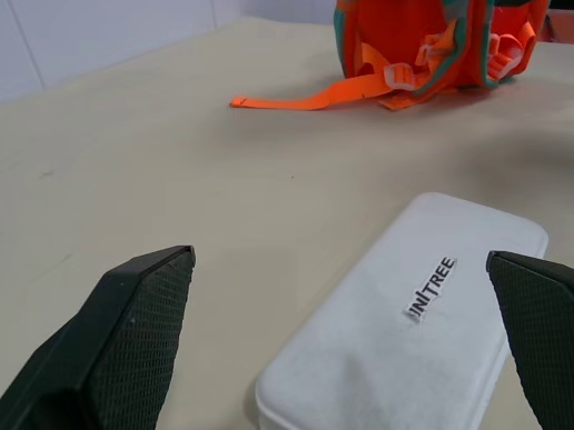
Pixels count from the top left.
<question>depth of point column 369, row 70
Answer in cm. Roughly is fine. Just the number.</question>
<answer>44</answer>
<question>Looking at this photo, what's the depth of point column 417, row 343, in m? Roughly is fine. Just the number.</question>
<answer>0.17</answer>
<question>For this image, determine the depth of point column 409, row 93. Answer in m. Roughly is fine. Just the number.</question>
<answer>0.44</answer>
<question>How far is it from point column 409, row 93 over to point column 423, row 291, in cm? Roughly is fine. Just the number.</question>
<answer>30</answer>
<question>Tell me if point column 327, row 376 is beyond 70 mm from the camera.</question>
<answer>yes</answer>
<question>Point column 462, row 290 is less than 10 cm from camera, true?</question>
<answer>no</answer>
